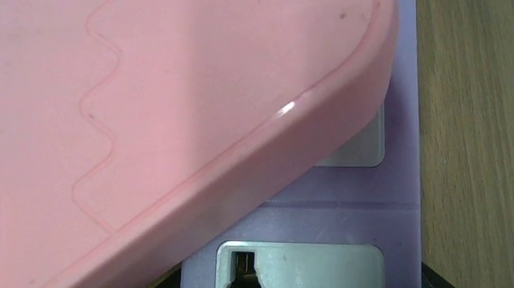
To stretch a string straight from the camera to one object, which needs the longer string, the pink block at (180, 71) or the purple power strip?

the purple power strip

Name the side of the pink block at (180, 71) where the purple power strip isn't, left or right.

left

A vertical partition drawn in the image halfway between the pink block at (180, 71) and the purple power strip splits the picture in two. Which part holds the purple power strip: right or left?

right

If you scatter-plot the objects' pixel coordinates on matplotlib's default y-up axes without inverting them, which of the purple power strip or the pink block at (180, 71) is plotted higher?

the purple power strip

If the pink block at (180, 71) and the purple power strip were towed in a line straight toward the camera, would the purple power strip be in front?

no

